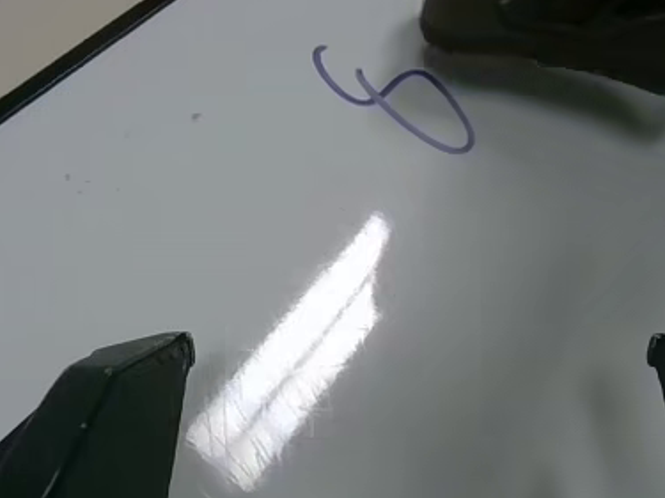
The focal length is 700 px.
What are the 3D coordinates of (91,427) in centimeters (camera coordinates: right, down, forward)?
(-2.4, 1.8, 6.9)

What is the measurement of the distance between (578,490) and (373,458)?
0.037 metres

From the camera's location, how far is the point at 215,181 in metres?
0.141

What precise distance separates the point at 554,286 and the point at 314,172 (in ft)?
0.182

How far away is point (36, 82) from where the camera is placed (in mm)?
145

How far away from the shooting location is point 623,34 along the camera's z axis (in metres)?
0.139

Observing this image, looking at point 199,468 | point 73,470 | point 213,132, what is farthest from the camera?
point 213,132

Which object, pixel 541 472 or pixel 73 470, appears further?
pixel 541 472

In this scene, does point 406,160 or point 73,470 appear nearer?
point 73,470

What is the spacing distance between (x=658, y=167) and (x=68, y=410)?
5.93 inches

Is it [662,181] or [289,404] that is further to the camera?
[662,181]

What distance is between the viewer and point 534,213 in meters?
0.154

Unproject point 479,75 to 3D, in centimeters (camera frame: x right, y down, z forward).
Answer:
(3.6, -4.3, 17.3)

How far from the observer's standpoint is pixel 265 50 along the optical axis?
0.164 m

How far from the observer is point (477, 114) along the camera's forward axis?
167mm

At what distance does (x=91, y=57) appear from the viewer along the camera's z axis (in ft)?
0.499

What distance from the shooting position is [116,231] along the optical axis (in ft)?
0.426

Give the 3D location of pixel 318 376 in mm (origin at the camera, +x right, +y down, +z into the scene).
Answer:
(-2, 23, 123)

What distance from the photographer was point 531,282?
0.469 ft

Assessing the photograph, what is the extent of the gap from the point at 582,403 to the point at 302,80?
93 millimetres

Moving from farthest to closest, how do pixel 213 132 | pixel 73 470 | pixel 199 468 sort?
pixel 213 132 > pixel 199 468 > pixel 73 470
